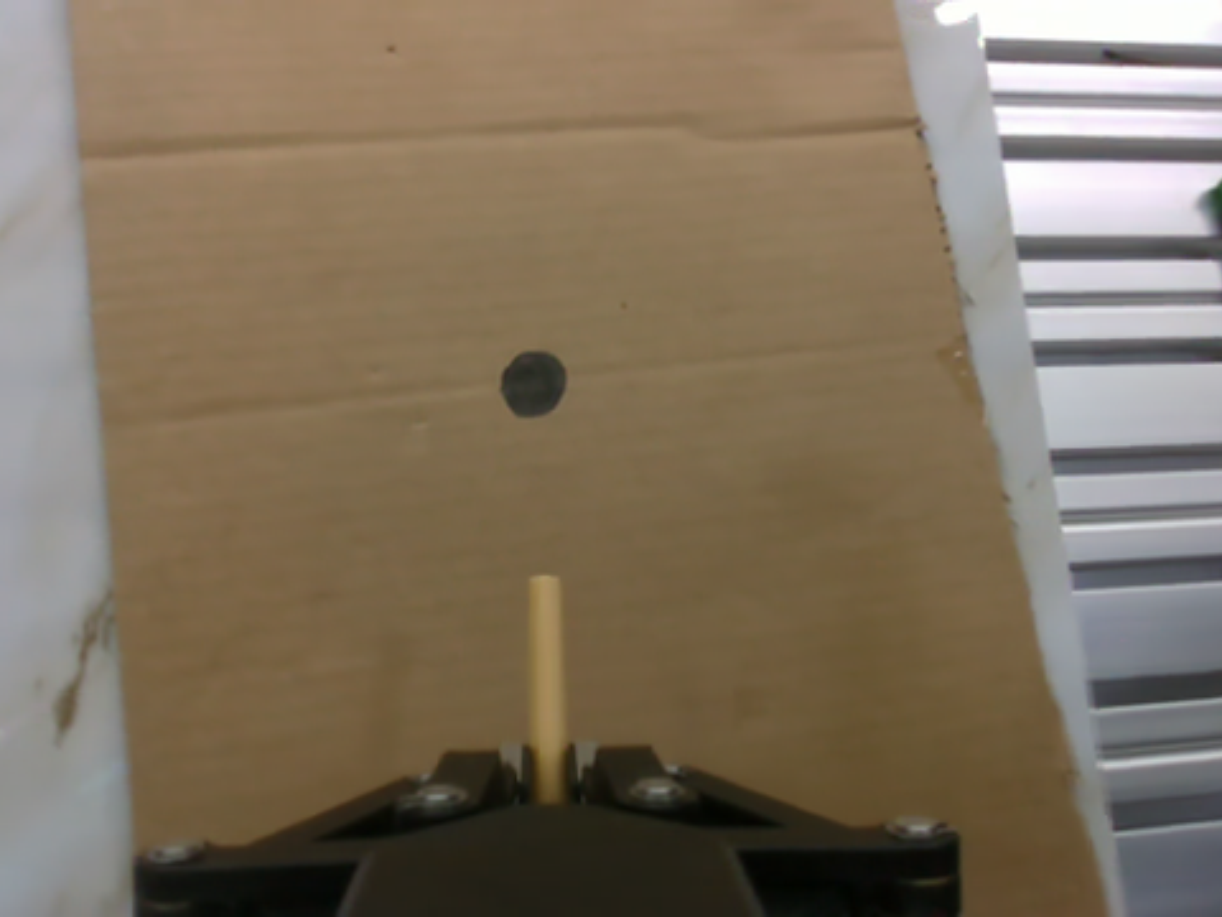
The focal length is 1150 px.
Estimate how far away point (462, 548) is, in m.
0.36
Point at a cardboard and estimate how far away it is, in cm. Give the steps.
Position in the image: (416, 189)
Opposite edges: (108, 458), (994, 458)
Apparent span = 994 − 108 = 886 px
Physical span ≈ 28.9 cm
Distance = focal length × physical span ÷ apparent span = 1150 × 28.9 ÷ 886 = 37.5 cm
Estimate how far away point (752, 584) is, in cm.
37.0
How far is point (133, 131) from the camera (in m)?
0.37
